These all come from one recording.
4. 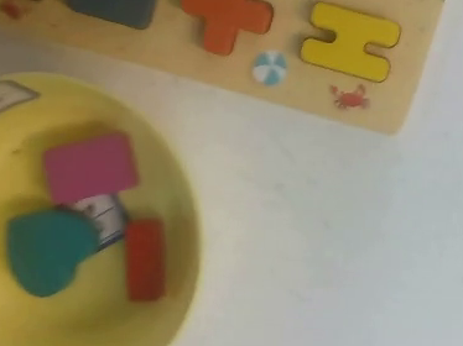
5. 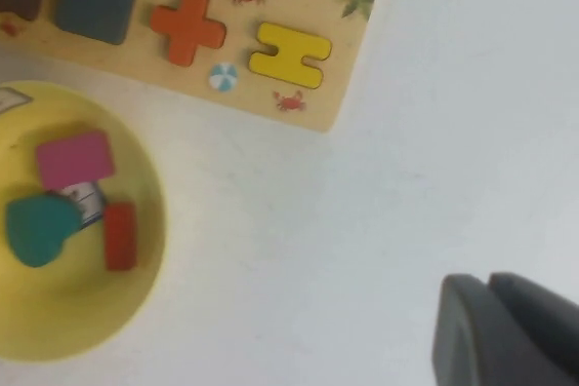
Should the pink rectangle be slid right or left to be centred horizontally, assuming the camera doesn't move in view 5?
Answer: Right.
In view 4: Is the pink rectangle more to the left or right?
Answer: Left.
